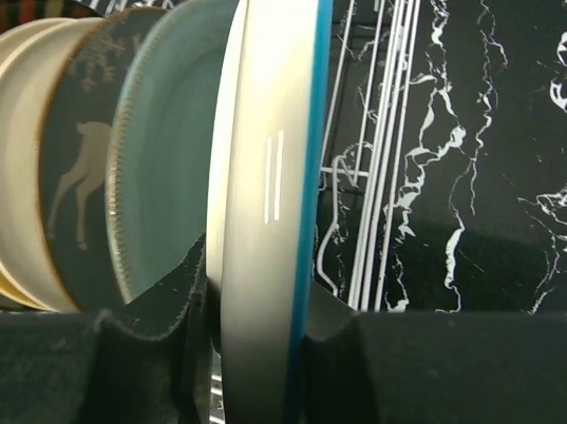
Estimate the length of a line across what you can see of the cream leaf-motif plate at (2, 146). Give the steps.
Real size ≈ 14.5 cm
Edges: (17, 286), (38, 34)
Size in pixels = √((38 − 17)² + (286 − 34)²) = 253 px
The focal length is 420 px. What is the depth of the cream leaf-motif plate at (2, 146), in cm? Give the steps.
Depth = focal length × real size ÷ size in pixels = 420 × 14.5 ÷ 253 = 24.1 cm
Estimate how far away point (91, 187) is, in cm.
21.6
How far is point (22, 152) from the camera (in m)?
0.233
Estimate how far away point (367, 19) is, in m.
0.414
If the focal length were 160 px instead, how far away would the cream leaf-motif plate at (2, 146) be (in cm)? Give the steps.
Depth = focal length × real size ÷ size in pixels = 160 × 14.5 ÷ 253 = 9.2 cm
